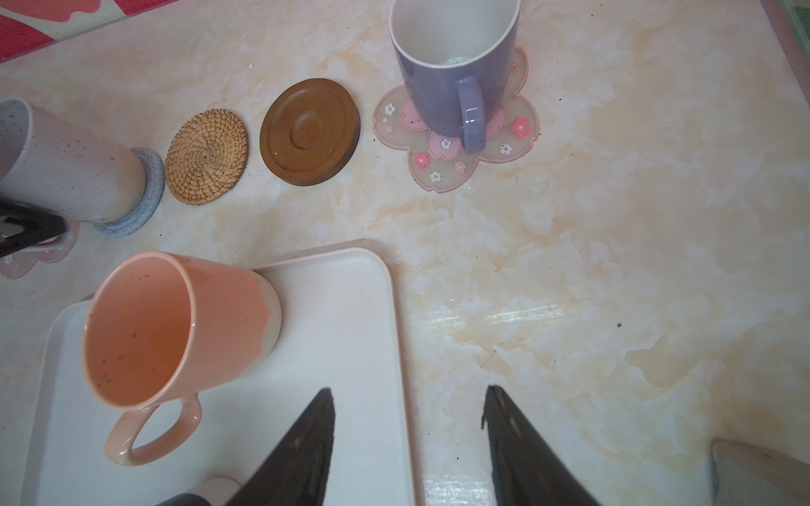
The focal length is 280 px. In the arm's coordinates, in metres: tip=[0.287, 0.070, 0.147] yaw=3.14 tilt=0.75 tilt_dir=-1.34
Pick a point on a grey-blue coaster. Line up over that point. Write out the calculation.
Grey-blue coaster: pixel (125, 225)
Where the gripper would land: (443, 361)
Gap right in the image ≈ -0.361 m
Gap up in the image ≈ 0.126 m
Image right, in the arm's axes = (cos(yaw), sin(yaw)) = (cos(3.14), sin(3.14)) = (-1.000, 0.002)
Image up, in the arm's axes = (-sin(yaw), cos(yaw)) = (-0.002, -1.000)
Move = gap right · image right + gap up · image up = -0.361 · (-1.000, 0.002) + 0.126 · (-0.002, -1.000) = (0.361, -0.127) m
Goal = tip + move = (0.287, 0.070) + (0.361, -0.127) = (0.648, -0.057) m
Distance to move = √(0.361² + (-0.127)²) = 0.383 m
Lined up to begin with (within 0.02 m)? 0.383 ≥ 0.02, so no
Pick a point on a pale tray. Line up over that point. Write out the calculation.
Pale tray: pixel (336, 350)
Where the gripper would land: (443, 361)
Gap right in the image ≈ -0.092 m
Gap up in the image ≈ 0.006 m
Image right, in the arm's axes = (cos(yaw), sin(yaw)) = (cos(3.14), sin(3.14)) = (-1.000, 0.002)
Image up, in the arm's axes = (-sin(yaw), cos(yaw)) = (-0.002, -1.000)
Move = gap right · image right + gap up · image up = -0.092 · (-1.000, 0.002) + 0.006 · (-0.002, -1.000) = (0.092, -0.006) m
Goal = tip + move = (0.287, 0.070) + (0.092, -0.006) = (0.379, 0.064) m
Distance to move = √(0.092² + (-0.006)²) = 0.092 m
Lined up to begin with (within 0.02 m)? 0.092 ≥ 0.02, so no
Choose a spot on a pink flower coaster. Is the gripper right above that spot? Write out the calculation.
Pink flower coaster: pixel (440, 164)
Where the gripper would land: (443, 361)
Gap right in the image ≈ 0.002 m
Gap up in the image ≈ 0.160 m
Image right, in the arm's axes = (cos(yaw), sin(yaw)) = (cos(3.14), sin(3.14)) = (-1.000, 0.002)
Image up, in the arm's axes = (-sin(yaw), cos(yaw)) = (-0.002, -1.000)
Move = gap right · image right + gap up · image up = 0.002 · (-1.000, 0.002) + 0.160 · (-0.002, -1.000) = (-0.002, -0.160) m
Goal = tip + move = (0.287, 0.070) + (-0.002, -0.160) = (0.285, -0.090) m
Distance to move = √((-0.002)² + (-0.160)²) = 0.160 m
Lined up (within 0.02 m)? 0.160 ≥ 0.02, so no
